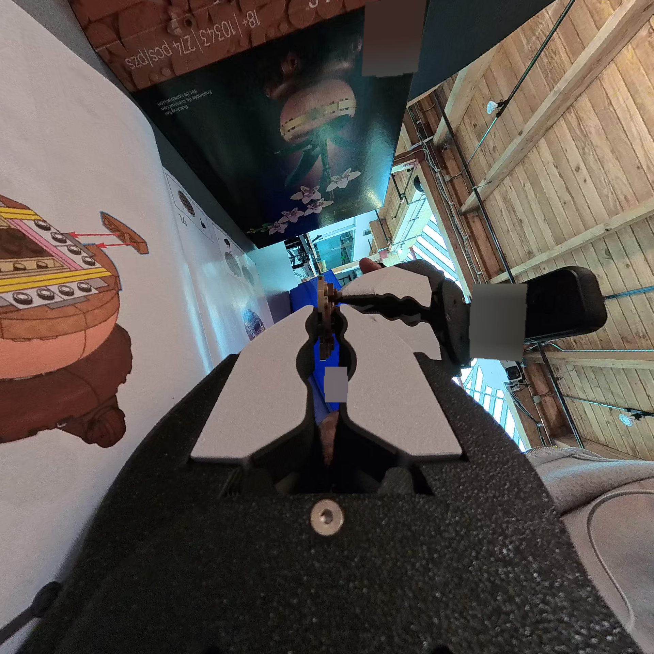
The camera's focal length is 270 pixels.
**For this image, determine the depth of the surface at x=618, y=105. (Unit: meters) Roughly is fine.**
approximately 2.22 meters

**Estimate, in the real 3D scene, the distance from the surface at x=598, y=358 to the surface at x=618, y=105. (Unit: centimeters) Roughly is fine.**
approximately 225 centimeters

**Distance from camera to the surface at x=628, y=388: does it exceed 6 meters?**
no

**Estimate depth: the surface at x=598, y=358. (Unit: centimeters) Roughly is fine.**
approximately 284 centimeters

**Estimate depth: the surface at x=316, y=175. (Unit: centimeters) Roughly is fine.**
approximately 28 centimeters

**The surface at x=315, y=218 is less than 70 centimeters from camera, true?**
yes

